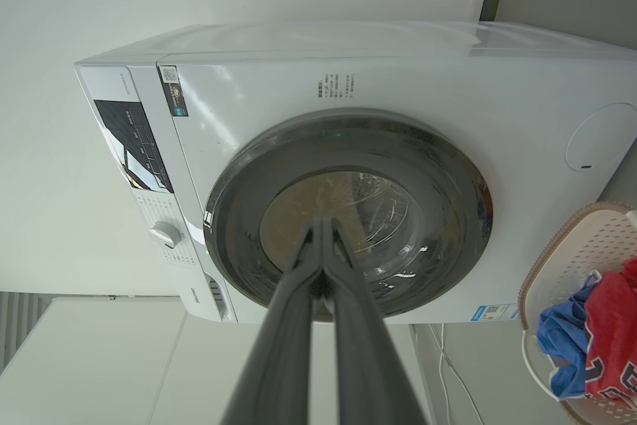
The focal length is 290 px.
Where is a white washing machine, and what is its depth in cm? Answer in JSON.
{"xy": [259, 128], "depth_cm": 41.3}
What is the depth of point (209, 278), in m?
0.628
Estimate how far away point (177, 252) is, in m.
0.589
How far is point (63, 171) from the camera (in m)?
1.043
